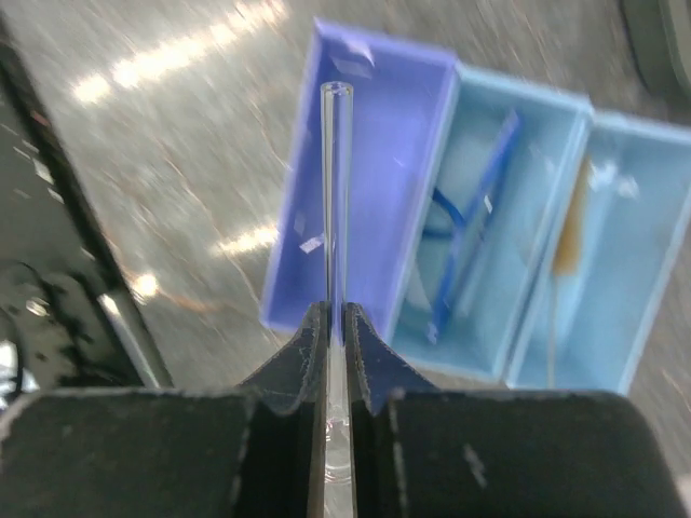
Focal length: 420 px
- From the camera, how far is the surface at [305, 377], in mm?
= 88
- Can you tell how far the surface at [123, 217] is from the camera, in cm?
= 30.4
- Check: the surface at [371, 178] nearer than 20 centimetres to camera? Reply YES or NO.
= NO.
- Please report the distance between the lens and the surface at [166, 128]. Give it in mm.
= 291
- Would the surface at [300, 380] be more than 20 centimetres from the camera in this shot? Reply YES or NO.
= NO.
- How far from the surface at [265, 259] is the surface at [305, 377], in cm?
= 23.2
